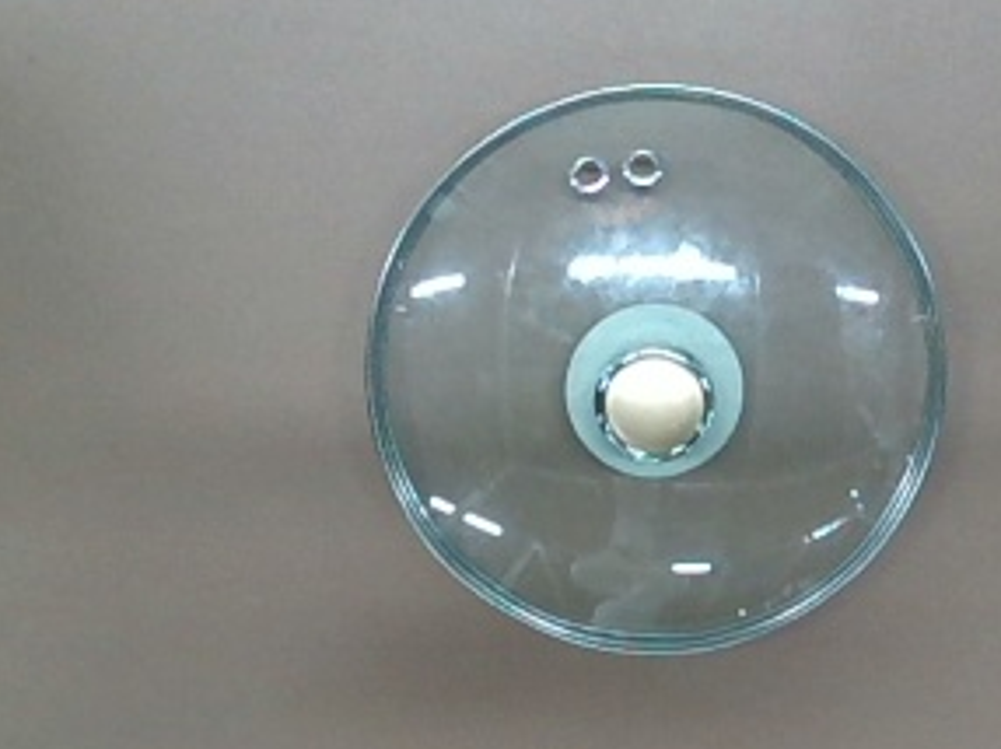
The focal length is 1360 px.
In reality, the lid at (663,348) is 237 mm wide.
